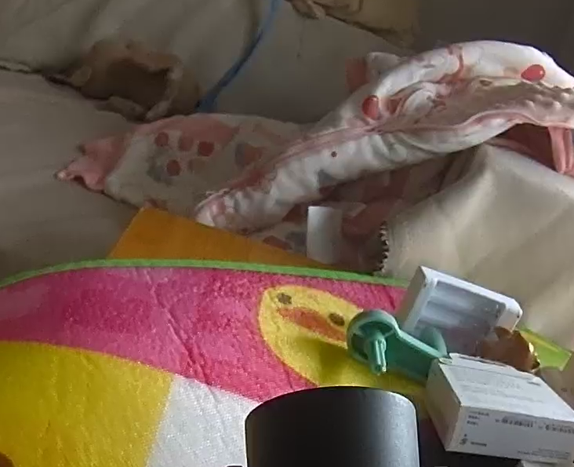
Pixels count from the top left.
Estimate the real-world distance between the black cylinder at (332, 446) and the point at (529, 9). 1.235 m.
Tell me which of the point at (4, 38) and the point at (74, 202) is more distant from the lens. The point at (4, 38).
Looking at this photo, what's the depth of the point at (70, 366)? 0.229 m.
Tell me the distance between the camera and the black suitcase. No black suitcase visible.
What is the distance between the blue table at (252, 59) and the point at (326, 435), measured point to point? Blue table not visible.
